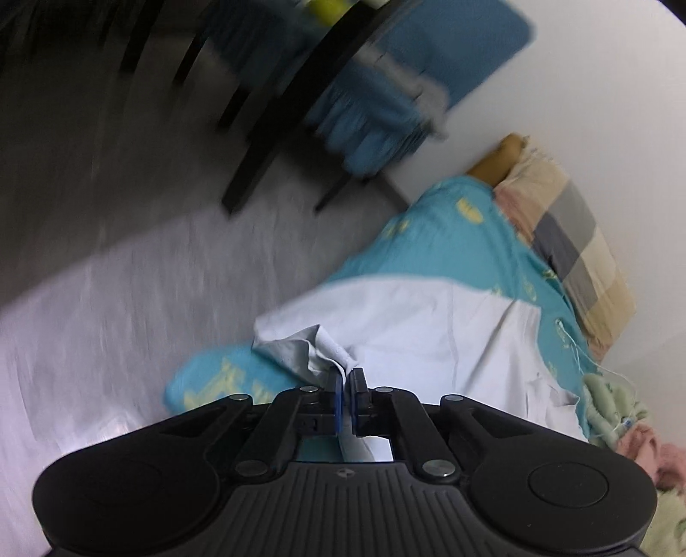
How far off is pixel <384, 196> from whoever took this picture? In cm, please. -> 121.0cm
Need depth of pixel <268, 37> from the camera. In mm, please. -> 582mm
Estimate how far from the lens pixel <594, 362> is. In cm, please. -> 72.8cm
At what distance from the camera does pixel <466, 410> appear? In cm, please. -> 8.7cm
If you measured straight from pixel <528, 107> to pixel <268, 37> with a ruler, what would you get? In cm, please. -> 83.6cm
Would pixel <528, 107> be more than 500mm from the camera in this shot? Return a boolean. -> true
